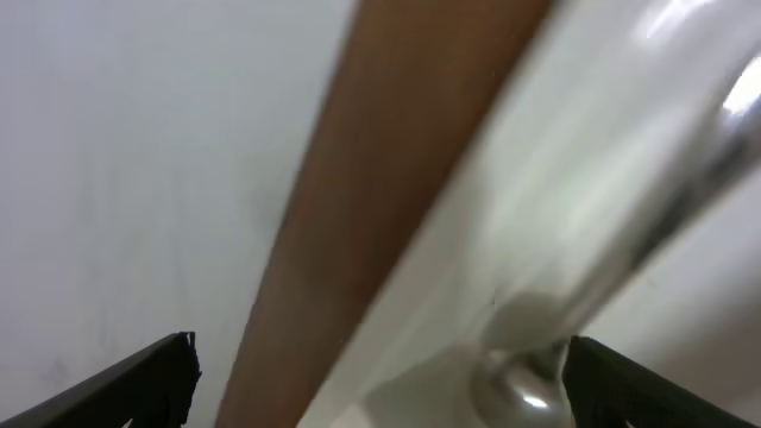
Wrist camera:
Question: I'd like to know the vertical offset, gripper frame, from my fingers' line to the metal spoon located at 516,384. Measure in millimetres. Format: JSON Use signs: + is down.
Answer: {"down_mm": 71}

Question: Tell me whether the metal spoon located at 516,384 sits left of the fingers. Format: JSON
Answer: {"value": false}

